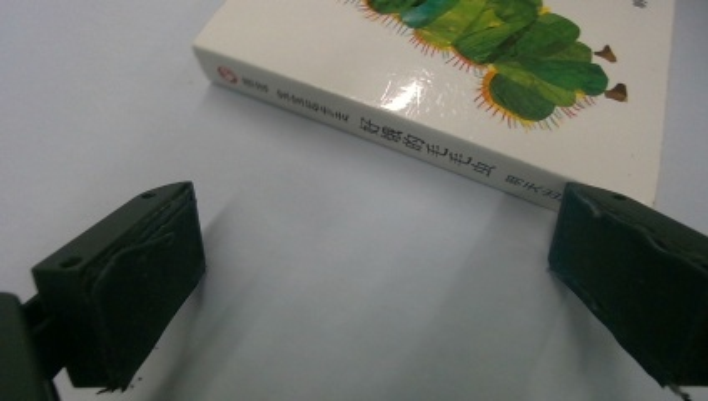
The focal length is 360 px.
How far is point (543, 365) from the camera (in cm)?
8.6
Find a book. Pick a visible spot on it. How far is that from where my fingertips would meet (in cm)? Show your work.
Where the fingertips would meet: at (386, 221), depth ≈ 11.2 cm
Book: at (468, 82), depth ≈ 9.9 cm
Forward = object depth - fingertip depth = 9.9 - 11.2 = -1.3 cm
Right of the fingertips ≈ 2.1 cm
Down from the fingertips ≈ -3.9 cm
Total distance = sqrt(forward^2 + right^2 + down^2) = sqrt((-1.3)^2 + 2.1^2 + (-3.9)^2) = 4.6 cm
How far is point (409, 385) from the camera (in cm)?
8.4
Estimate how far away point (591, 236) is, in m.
0.073
